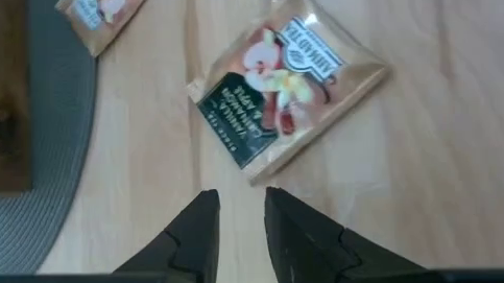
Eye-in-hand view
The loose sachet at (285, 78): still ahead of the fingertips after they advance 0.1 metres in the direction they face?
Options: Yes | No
No
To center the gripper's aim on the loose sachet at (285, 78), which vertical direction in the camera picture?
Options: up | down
up
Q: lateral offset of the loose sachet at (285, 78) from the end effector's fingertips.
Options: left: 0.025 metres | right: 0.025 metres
right: 0.025 metres
